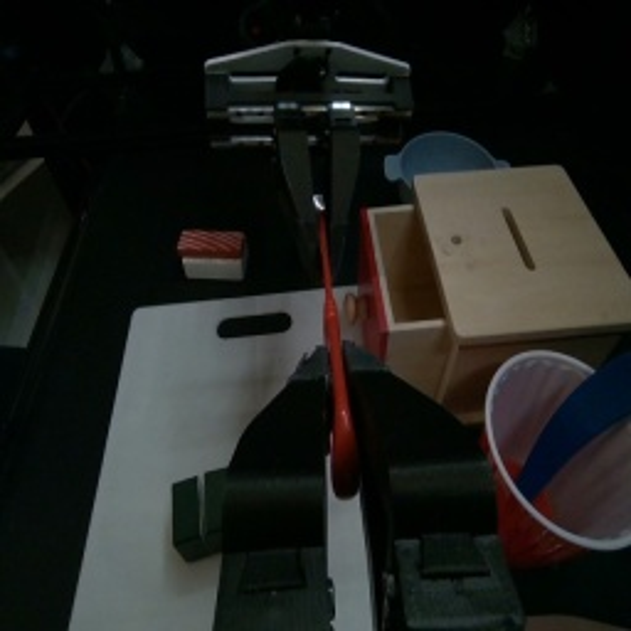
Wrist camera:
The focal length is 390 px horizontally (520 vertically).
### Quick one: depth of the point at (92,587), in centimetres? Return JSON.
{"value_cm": 27.9}

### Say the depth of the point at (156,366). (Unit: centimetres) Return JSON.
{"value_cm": 36.8}

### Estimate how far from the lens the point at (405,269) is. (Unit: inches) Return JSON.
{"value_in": 14.1}

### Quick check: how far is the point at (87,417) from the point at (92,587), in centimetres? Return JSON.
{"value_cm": 11.1}

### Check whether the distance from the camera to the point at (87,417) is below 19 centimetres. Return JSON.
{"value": false}

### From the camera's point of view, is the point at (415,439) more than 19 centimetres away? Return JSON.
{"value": false}

